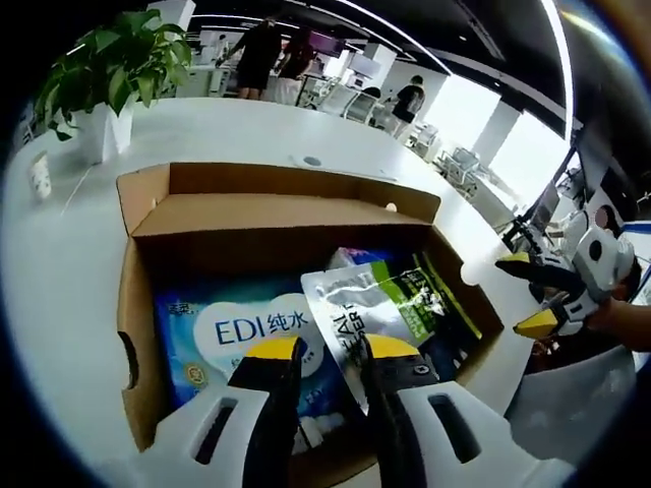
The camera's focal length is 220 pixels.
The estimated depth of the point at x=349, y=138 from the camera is 68.7 centimeters.
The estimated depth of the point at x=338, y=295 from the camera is 13.8 centimeters.
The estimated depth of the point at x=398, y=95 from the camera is 286.0 centimeters.
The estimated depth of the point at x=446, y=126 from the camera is 421.9 centimeters.
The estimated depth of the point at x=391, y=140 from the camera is 95.1 centimeters.
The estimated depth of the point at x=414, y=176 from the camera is 65.8 centimeters.
